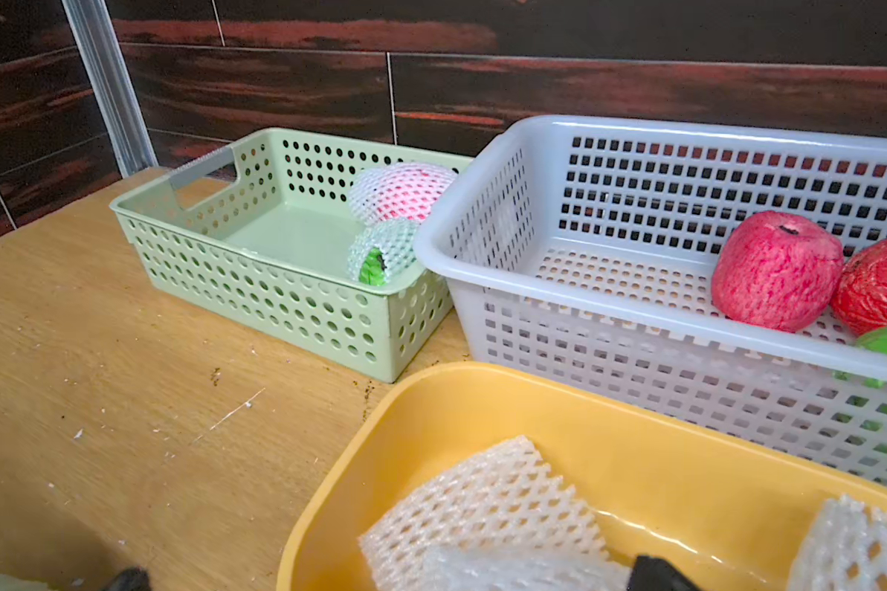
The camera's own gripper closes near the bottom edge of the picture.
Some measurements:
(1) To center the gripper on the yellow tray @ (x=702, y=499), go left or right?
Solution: Right.
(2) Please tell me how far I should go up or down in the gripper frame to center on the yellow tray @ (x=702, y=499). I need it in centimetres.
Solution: 10.1 centimetres down.
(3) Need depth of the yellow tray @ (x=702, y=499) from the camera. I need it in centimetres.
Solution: Approximately 24.5 centimetres.
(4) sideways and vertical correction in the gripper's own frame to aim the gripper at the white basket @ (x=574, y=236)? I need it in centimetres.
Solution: 17.8 centimetres to the right and 6.9 centimetres down.
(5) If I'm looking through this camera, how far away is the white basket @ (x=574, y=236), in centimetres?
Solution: Approximately 47.2 centimetres.
